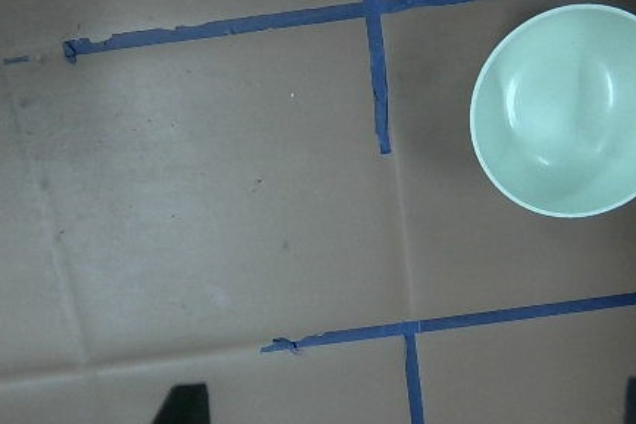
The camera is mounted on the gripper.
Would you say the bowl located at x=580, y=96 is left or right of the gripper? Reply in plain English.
To grasp the bowl located at x=580, y=96, the jaws have to slide right.
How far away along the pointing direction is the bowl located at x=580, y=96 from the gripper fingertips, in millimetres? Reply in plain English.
Measured along the approach axis, the fingertips are short of the bowl located at x=580, y=96 by 316 millimetres.
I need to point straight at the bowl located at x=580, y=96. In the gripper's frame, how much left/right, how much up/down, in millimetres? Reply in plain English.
The alignment correction needed for the bowl located at x=580, y=96 in gripper coordinates is 137 millimetres right and 67 millimetres up.
